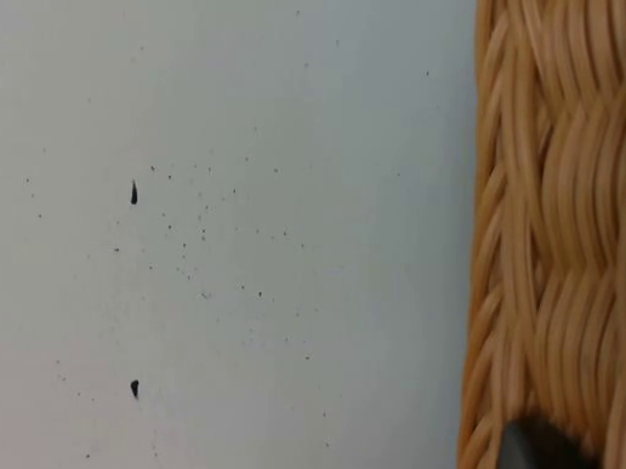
Question: Point (348,234) and point (115,201): which of them is farther from the lens?
Answer: point (348,234)

Question: camera distance: point (358,274) less than point (20,417)?
Answer: no

Question: What's the distance from my viewpoint to point (155,62)?
Answer: roughly 0.220 meters

Question: the depth at point (28,458)?
Answer: roughly 0.205 meters

Question: Is point (328,17) more than 0.11 meters from where the picture was taken?
Answer: yes

Question: How far are point (155,62) and point (28,458) from each other?
Answer: roughly 0.118 meters

